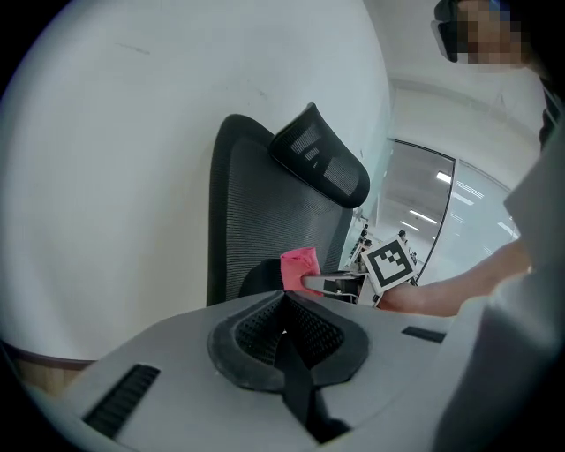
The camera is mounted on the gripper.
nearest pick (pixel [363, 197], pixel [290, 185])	pixel [290, 185]
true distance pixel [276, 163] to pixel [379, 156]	142.1 centimetres
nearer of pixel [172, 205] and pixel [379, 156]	pixel [172, 205]
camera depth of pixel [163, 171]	18.5 centimetres
